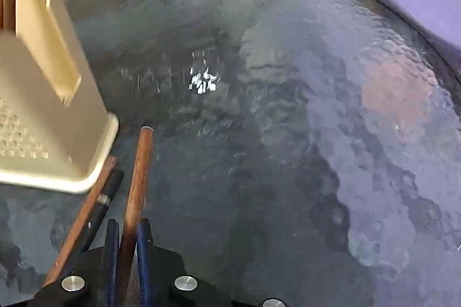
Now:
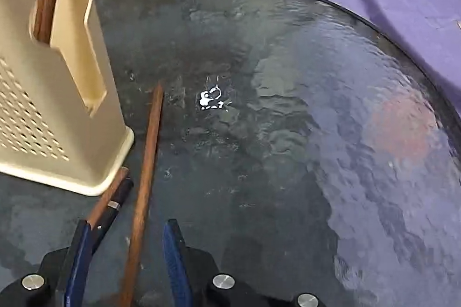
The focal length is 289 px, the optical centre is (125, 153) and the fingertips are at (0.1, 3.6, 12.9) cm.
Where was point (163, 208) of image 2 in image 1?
[158, 197]
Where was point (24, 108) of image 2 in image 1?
out of view
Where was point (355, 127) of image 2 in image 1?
[353, 90]
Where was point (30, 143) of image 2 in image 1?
[6, 143]
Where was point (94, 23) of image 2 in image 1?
[59, 6]
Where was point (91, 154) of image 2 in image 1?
[71, 147]
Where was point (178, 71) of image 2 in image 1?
[162, 51]
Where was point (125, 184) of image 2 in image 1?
[114, 176]
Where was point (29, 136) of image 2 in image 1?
[3, 135]
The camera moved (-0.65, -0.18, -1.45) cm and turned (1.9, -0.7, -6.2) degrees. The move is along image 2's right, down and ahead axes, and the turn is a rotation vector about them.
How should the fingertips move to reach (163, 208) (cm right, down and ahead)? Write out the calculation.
Match in image 1: (158, 197)
Lens distortion: small
Corrected for the turn = (158, 197) rotated by (-1.9, 0.7, 6.2) degrees = (156, 210)
Disparity in x = 156 − 163 = -7 px, too small to triangulate
Depth by eye ≈ 17.5 cm
Right of the camera = (x − centre x) × depth / focal length = (163 − 125) × 17.5 / 289 = 2.3 cm
Down from the camera = (y − centre y) × depth / focal length = (208 − 153) × 17.5 / 289 = 3.3 cm
From the fingertips = (right, down, depth) − fingertips = (2.3, 3.3, 17.5) − (0.1, 3.6, 12.9) = (2.2, -0.3, 4.6) cm
If I closed now, would that point be between the fingertips? no
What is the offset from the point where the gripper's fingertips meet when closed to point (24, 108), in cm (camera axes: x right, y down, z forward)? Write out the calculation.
Match in image 1: out of view, so can't triangulate
Depth by eye ≈ 13.9 cm
Right of the camera ≈ -5.2 cm
Down from the camera ≈ -2.3 cm
From the fingertips = (right, down, depth) − fingertips = (-5.2, -2.3, 13.9) − (0.1, 3.6, 12.9) = (-5.3, -5.9, 1.0) cm
If I closed now, would that point be between the fingertips? no
